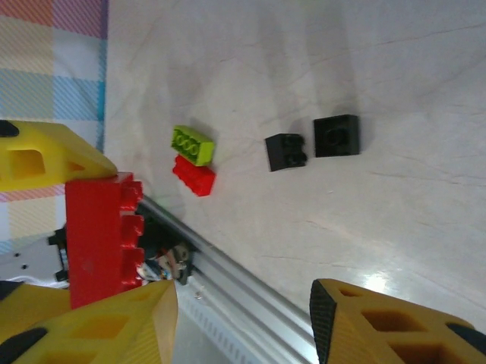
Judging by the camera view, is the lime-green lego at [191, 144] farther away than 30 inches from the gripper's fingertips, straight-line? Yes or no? no
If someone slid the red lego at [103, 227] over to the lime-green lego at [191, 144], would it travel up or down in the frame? up
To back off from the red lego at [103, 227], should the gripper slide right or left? right
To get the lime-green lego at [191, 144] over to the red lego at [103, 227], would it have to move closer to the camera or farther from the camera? closer
